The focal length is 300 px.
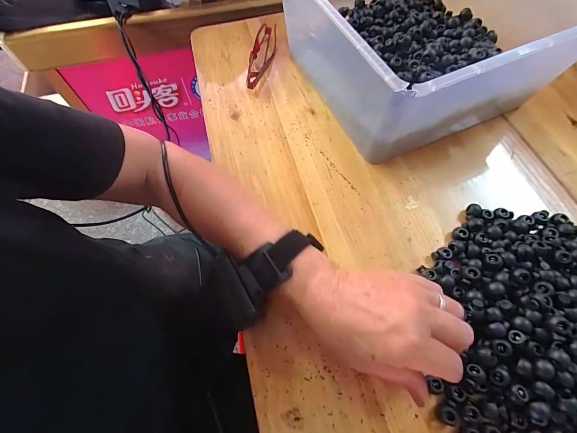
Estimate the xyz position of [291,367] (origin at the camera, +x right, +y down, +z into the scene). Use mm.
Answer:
(2, 141, 283)

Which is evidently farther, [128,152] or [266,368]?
[266,368]

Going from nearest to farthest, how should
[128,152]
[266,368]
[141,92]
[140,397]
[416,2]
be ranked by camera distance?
1. [128,152]
2. [266,368]
3. [140,397]
4. [416,2]
5. [141,92]

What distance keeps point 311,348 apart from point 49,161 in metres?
0.272

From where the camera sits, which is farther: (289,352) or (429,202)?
(429,202)

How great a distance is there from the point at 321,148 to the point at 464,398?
294 mm

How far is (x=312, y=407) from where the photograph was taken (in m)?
0.270

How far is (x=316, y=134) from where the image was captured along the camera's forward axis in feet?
1.306

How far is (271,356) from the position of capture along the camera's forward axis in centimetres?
28.6

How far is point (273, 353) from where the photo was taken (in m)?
0.288

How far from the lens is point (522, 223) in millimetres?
336

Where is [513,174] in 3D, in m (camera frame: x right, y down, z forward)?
(0.276, -0.052, 0.378)

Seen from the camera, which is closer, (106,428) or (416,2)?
(106,428)

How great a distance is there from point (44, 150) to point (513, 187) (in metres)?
0.481

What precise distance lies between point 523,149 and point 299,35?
355 mm

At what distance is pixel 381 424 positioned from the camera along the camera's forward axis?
26.7cm

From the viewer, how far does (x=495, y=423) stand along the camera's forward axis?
26.1 centimetres

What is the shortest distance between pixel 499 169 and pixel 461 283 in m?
0.170

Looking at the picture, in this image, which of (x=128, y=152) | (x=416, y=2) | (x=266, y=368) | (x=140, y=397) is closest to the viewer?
(x=128, y=152)

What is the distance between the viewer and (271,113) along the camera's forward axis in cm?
41.6

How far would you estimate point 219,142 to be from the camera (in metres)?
0.396

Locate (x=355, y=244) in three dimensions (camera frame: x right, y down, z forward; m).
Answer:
(0.073, 0.031, 0.334)

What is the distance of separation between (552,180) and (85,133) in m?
0.508
